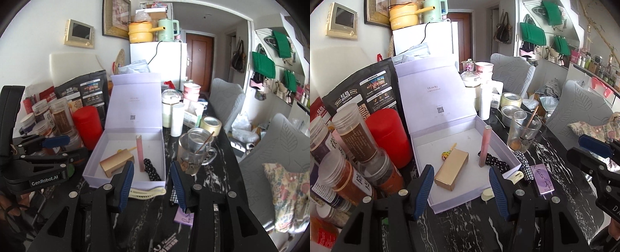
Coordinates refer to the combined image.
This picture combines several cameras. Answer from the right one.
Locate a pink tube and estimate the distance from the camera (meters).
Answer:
(485, 145), 0.275 meters

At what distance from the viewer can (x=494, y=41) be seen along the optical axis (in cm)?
247.6

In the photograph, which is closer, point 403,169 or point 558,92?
point 403,169

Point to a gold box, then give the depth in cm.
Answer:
(451, 172), 27.3 cm

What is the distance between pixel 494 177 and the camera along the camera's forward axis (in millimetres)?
100

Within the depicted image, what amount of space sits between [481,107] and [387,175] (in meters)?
0.376

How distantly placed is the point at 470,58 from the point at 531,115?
3.901 m

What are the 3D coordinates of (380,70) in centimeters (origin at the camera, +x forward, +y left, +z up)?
(28.4, 24.1, 16.5)

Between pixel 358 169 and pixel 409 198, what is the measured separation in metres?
0.211

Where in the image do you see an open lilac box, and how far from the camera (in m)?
[504,147], 0.322 m

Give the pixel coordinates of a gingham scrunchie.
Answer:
[525, 164]

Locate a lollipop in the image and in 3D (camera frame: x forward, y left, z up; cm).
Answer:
(445, 157), at (32.6, 5.1, -8.2)

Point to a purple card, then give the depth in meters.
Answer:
(544, 178), 0.272 meters

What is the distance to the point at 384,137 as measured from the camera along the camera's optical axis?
0.792ft

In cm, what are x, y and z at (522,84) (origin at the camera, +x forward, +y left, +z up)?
(63.4, -32.1, 23.5)

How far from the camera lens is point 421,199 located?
0.073 meters

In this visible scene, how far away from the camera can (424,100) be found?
38.7cm

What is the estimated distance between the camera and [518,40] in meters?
1.502

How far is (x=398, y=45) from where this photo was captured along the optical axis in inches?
29.31

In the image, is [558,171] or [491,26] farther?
[491,26]

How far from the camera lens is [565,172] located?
0.292m

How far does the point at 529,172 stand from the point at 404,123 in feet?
1.309

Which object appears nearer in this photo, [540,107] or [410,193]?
[410,193]
